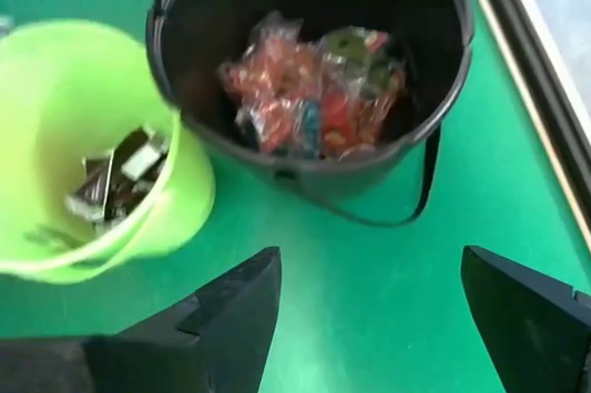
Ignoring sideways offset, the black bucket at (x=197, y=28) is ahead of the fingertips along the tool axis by 0.159 m.
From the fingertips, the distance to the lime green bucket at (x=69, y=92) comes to 0.264 m.
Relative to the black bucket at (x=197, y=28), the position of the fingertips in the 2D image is lower.
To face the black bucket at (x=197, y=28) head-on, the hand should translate 0.105 m to the left and 0.079 m up.
